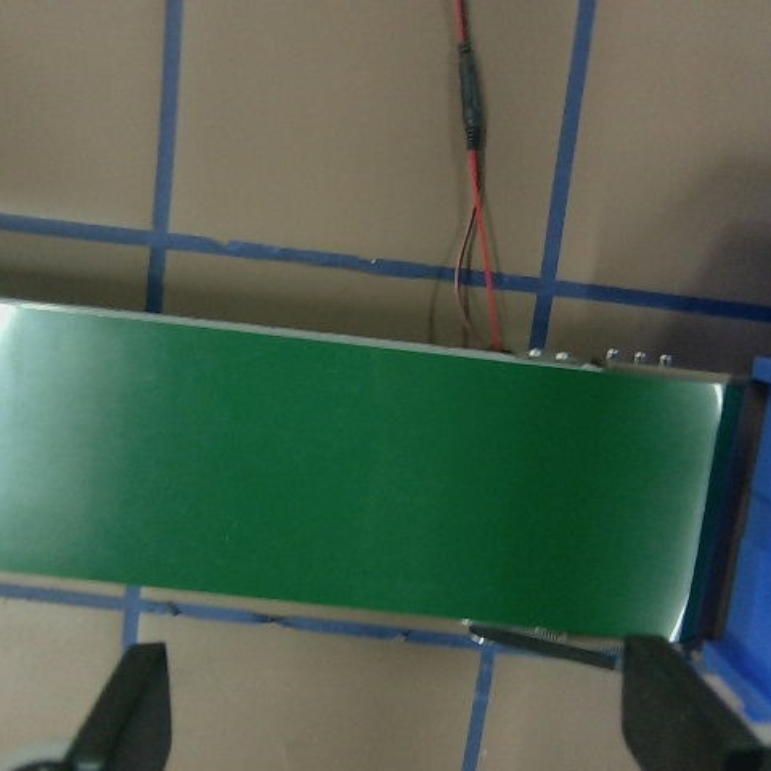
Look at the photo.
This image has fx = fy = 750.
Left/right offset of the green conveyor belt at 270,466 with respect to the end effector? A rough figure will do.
left 5 cm
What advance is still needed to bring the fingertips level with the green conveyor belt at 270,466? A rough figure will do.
26 cm
